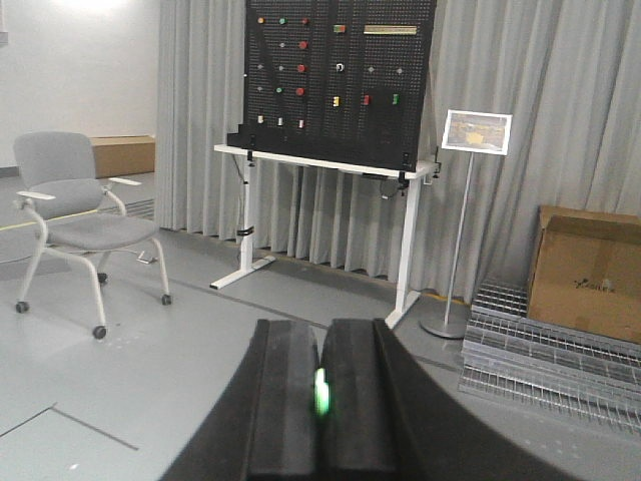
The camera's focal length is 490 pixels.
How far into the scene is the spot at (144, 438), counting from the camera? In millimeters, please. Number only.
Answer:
1645
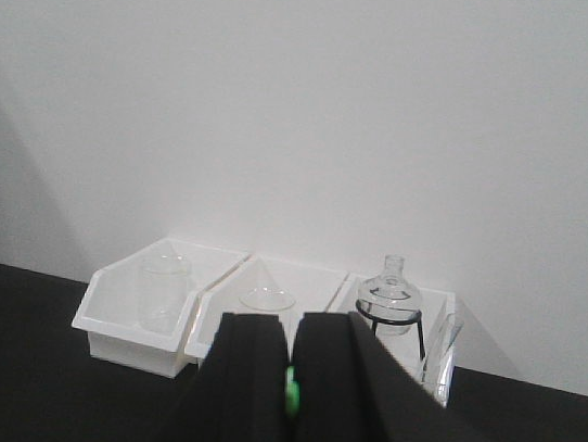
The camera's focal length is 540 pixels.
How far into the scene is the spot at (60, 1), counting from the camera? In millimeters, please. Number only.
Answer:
862
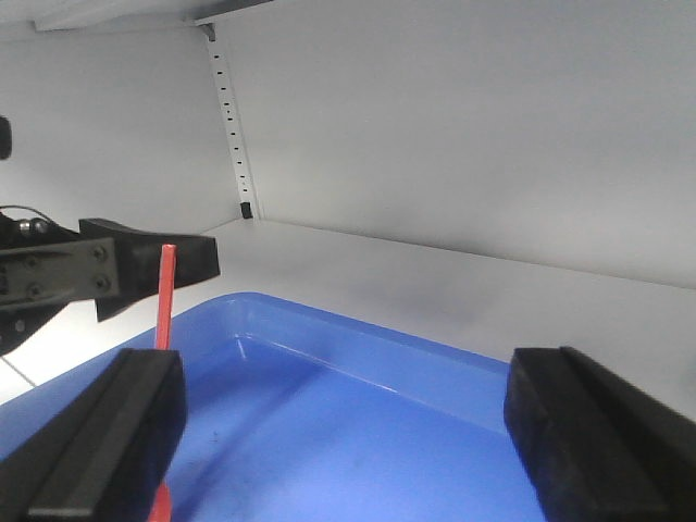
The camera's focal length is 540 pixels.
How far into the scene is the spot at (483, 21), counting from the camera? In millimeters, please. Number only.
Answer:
453
